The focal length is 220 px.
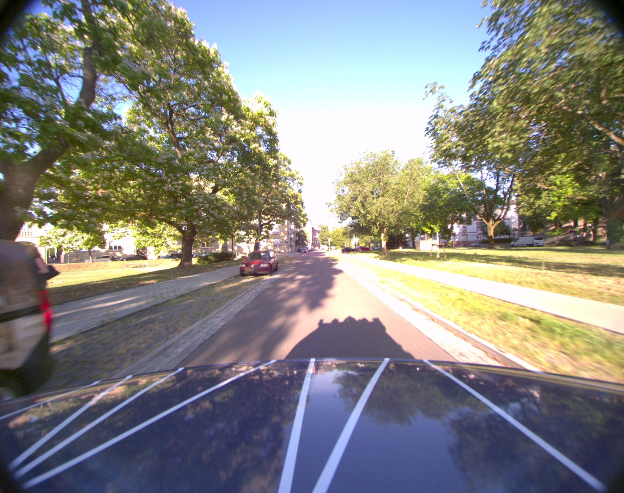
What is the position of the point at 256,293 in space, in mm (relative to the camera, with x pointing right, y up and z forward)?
(-2206, -1706, 8466)

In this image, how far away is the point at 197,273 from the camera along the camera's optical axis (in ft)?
45.6

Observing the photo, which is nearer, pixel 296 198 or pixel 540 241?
pixel 296 198

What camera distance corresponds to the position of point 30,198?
21.2 ft

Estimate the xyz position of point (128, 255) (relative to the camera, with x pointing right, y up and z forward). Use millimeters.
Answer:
(-42632, -1564, 50567)

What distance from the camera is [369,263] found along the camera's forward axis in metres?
17.9

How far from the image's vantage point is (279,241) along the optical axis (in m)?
60.5

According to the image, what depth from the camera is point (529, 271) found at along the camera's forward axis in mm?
8794

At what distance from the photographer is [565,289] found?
19.9 feet

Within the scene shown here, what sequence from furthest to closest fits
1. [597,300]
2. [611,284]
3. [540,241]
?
1. [540,241]
2. [611,284]
3. [597,300]

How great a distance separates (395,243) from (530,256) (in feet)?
128

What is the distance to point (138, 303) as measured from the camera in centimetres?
673

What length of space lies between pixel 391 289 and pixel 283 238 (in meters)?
53.8

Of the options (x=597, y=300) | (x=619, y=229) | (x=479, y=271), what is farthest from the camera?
(x=619, y=229)

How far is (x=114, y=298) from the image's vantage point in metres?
7.46

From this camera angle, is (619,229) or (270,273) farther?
(619,229)

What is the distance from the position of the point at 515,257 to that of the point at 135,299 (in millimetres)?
22172

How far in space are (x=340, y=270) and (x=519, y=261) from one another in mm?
10653

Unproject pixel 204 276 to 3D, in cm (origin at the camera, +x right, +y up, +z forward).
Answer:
(-646, -163, 1305)

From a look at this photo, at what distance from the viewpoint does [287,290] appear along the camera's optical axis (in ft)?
27.6

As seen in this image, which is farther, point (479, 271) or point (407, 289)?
point (479, 271)

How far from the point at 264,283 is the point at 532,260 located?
1632 cm

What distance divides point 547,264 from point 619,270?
2.69m
